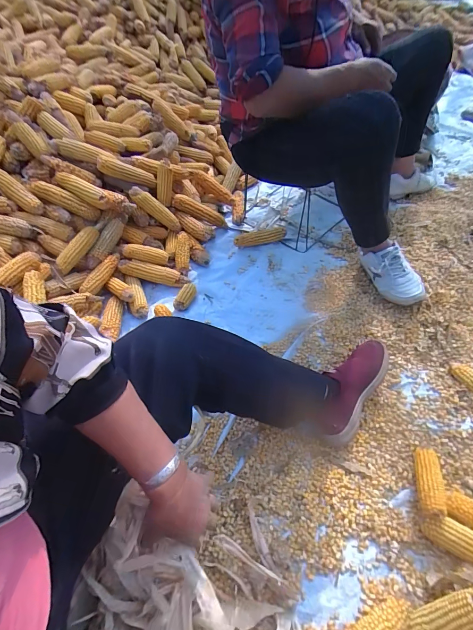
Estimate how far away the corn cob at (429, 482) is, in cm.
62.9
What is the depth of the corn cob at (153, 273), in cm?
100.9
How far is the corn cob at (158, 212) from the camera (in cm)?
105.8
